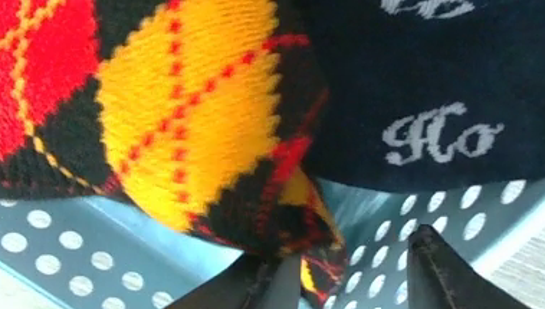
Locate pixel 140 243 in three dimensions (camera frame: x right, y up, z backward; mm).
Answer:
(-55, -38, -276)

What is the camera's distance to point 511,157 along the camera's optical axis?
0.466 feet

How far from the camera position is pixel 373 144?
14.8 cm

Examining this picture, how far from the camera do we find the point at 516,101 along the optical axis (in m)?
0.134

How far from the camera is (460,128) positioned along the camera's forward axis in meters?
0.141

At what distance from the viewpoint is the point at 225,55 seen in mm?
100

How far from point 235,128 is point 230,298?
1.04 inches

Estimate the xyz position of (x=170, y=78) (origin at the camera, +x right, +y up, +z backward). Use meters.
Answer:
(-0.016, 0.012, -0.101)

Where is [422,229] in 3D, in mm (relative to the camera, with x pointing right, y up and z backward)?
(33, -16, -133)

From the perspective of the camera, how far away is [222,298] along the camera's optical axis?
0.096 metres

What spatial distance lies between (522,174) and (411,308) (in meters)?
0.043

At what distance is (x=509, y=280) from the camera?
24.5 centimetres

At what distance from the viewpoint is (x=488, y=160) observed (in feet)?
0.474

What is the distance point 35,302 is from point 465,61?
182 millimetres

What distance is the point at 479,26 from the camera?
0.126 metres
